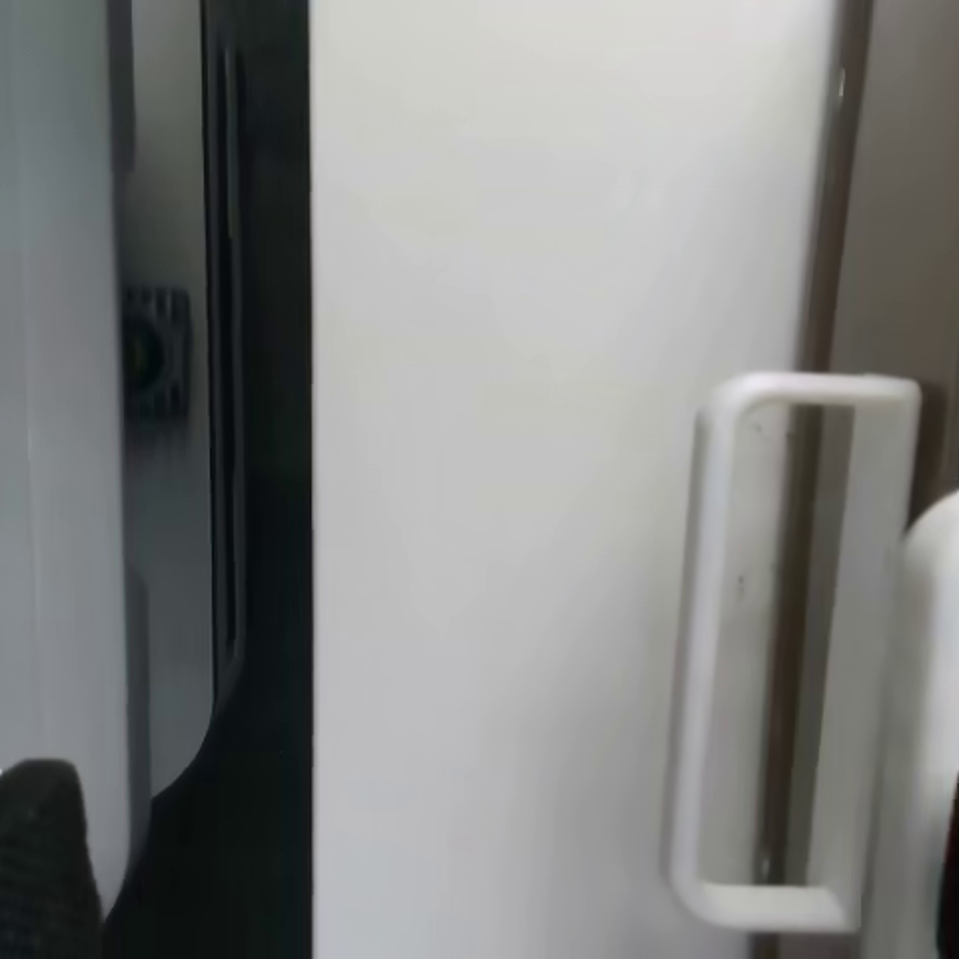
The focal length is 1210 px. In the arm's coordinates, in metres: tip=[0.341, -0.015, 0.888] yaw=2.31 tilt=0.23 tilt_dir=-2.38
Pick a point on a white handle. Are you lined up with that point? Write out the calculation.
White handle: pixel (888, 404)
Where the gripper would land: (472, 501)
Gap right in the image ~ 0.067 m
Gap up in the image ~ 0.029 m
Image right, in the arm's axes = (cos(yaw), sin(yaw)) = (cos(2.31), sin(2.31)) = (-0.674, 0.739)
Image up, in the arm's axes = (-sin(yaw), cos(yaw)) = (-0.739, -0.674)
Move = gap right * image right + gap up * image up = 0.067 * (-0.674, 0.739) + 0.029 * (-0.739, -0.674) = (-0.067, 0.030) m
Goal = tip + move = (0.341, -0.015) + (-0.067, 0.030) = (0.274, 0.015) m
Length of the move = sqrt((-0.067)**2 + 0.030**2) = 0.073 m
Lined up (within 0.02 m)? 0.073 >= 0.02, so no
